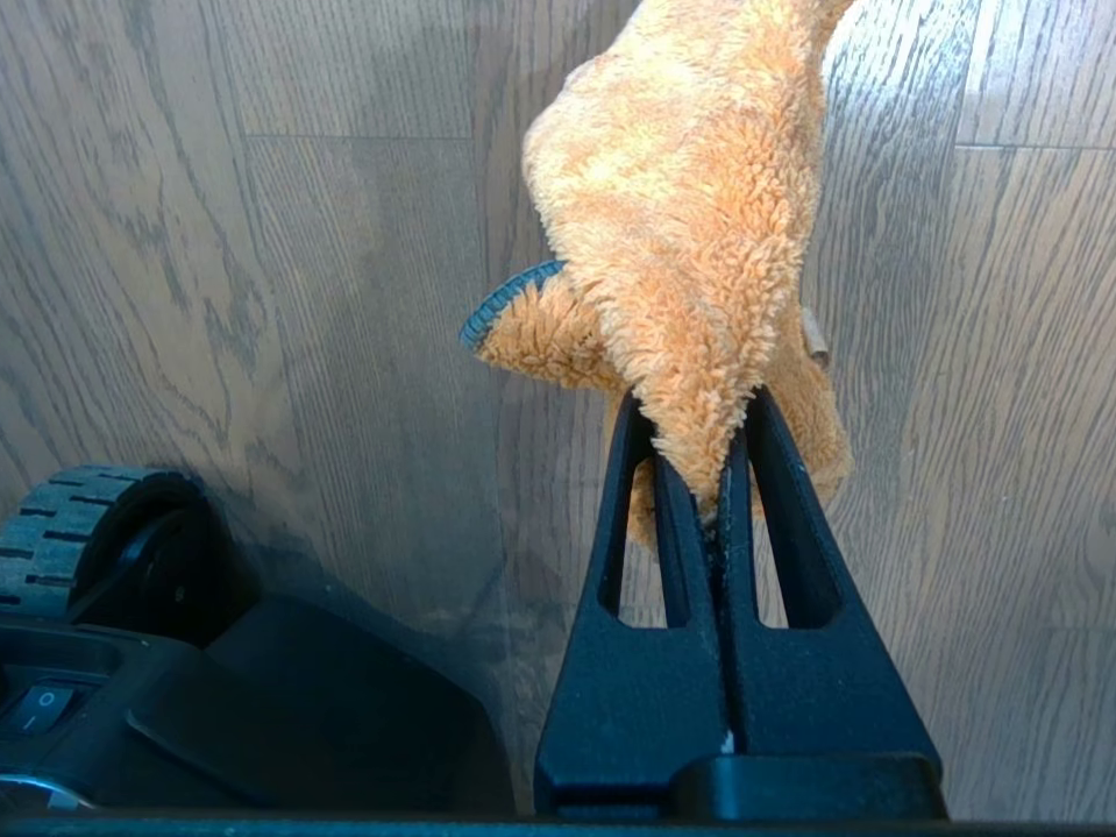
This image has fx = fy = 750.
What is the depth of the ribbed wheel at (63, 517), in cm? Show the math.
Actual size ≈ 6.1 cm
Opposite edges: (37, 485), (106, 570)
Apparent size = √((106 - 37)² + (570 - 485)²) = 109 px
Distance from the camera = focal length · actual size / apparent size = 750 · 6.1 / 109 = 42.0 cm
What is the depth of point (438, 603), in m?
0.520
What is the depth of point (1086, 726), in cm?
53.4
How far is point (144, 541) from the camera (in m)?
0.435
